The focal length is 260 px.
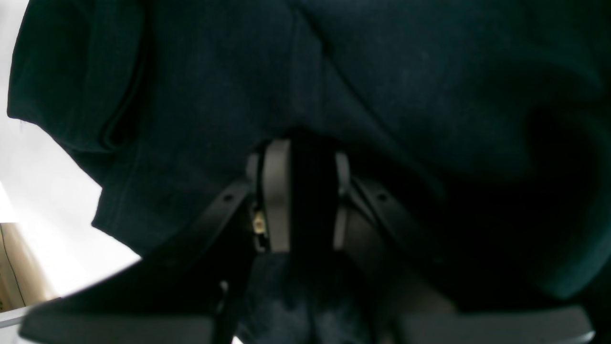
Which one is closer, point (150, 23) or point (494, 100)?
point (494, 100)

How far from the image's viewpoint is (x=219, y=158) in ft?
0.431

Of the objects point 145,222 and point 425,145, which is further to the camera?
point 145,222

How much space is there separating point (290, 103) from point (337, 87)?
0.022 metres

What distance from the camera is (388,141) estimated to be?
0.327 ft

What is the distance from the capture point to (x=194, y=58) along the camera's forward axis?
0.128 metres

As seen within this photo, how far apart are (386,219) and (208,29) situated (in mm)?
115

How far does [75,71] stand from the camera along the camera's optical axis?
152 millimetres

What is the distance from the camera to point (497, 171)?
86 mm

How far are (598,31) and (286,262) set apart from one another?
13.3 centimetres

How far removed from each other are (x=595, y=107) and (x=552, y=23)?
0.030 m

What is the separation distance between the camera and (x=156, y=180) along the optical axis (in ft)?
0.484

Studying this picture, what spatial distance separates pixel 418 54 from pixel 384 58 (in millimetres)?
12

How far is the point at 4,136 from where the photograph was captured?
0.244m

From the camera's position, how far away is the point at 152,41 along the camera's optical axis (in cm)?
13.8

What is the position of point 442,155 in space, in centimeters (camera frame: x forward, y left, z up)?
(9.3, -4.9, 0.6)

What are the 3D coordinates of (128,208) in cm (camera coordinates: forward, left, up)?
(15.3, 10.4, -2.1)

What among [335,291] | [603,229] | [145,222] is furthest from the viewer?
[145,222]

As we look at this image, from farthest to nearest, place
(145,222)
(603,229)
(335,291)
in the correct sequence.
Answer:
(145,222) > (335,291) > (603,229)

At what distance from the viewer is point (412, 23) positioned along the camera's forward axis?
88 millimetres

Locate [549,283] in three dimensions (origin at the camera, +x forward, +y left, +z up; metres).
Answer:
(0.079, -0.075, -0.034)

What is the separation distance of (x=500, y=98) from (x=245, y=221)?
9.2cm

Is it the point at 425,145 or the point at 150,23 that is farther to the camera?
the point at 150,23
